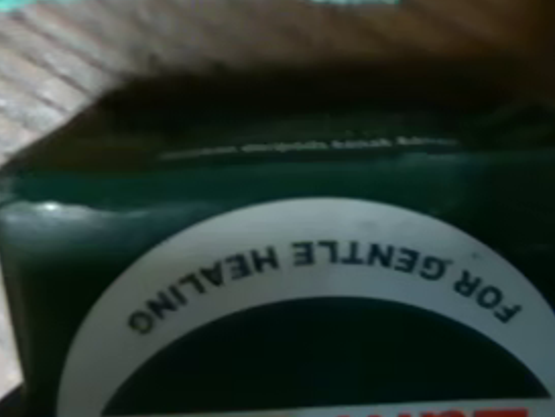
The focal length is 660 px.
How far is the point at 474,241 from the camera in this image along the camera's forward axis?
62mm

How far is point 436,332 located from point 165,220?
0.028 meters

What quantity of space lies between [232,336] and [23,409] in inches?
1.01

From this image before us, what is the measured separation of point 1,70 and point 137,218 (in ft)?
0.121

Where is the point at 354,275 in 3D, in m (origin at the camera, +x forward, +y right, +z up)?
(0.063, 0.007, -0.006)

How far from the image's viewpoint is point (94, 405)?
0.068m

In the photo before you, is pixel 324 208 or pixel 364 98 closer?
pixel 324 208

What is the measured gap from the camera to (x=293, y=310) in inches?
2.53

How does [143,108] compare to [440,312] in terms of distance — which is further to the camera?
[143,108]

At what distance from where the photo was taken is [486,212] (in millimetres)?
61

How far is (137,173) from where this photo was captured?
61 mm

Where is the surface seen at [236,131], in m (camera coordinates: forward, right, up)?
(0.075, -0.005, 0.009)

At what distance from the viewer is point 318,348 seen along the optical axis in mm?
66

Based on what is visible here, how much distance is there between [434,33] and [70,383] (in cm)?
5.8

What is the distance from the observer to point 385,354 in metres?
0.066

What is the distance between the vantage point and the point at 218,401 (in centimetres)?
6.8

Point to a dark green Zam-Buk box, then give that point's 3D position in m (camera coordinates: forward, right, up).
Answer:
[318, 295], at (0.064, 0.004, -0.008)

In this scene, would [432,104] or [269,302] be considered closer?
[269,302]
